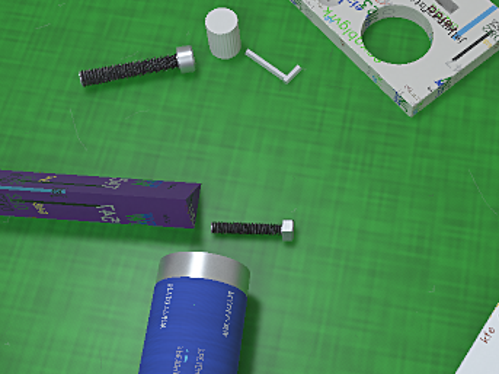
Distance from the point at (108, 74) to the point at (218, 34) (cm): 8.0
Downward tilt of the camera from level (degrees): 64
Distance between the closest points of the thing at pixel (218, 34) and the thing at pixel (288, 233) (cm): 12.6
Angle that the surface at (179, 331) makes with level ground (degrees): 8
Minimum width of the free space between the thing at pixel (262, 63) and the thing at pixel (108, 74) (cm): 3.5
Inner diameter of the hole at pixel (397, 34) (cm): 5.0
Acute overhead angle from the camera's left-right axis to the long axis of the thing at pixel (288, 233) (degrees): 4
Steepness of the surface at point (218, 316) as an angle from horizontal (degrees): 35
